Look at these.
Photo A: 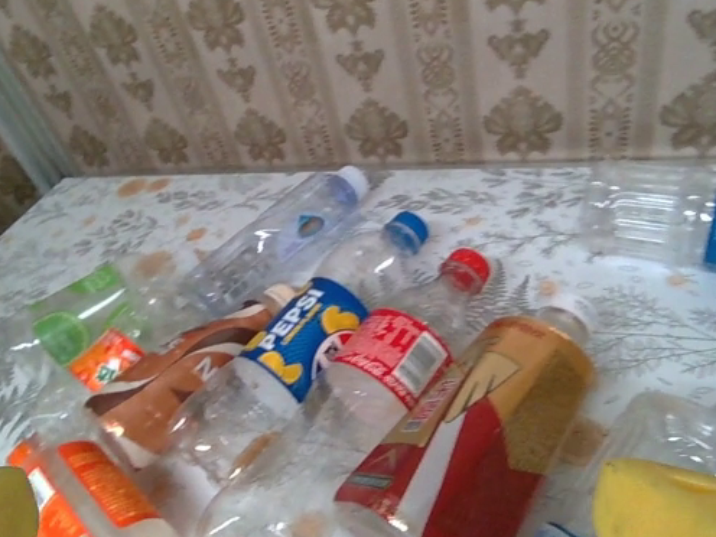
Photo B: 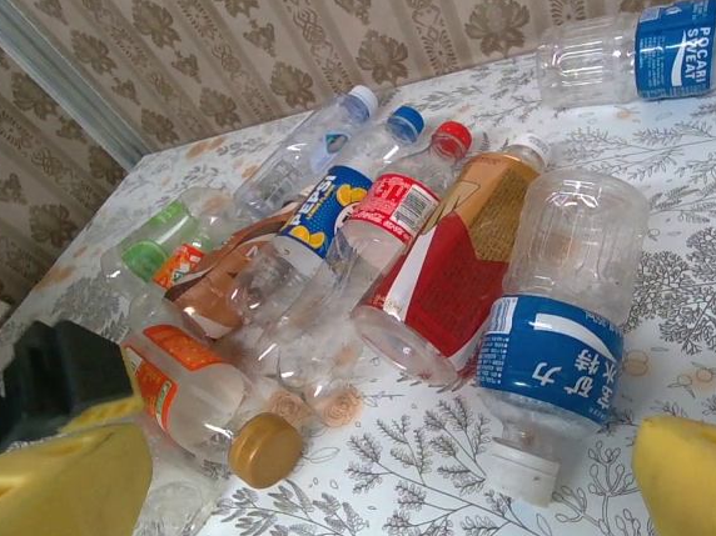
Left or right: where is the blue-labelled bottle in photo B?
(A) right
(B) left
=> (A)
